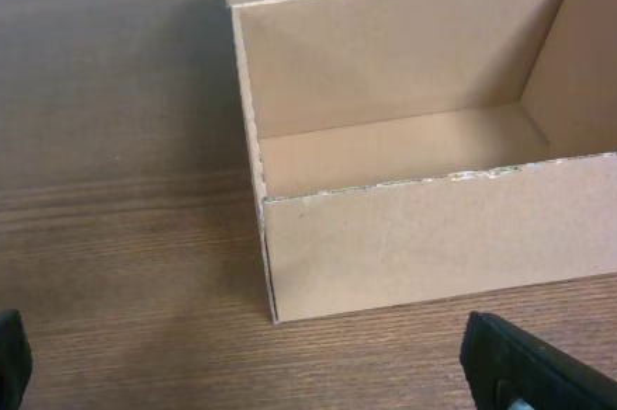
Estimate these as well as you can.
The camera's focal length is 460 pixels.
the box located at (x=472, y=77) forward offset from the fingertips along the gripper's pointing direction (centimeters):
22.0
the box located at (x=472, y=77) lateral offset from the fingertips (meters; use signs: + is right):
+0.143
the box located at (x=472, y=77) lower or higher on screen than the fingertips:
higher
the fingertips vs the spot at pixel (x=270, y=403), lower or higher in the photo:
higher
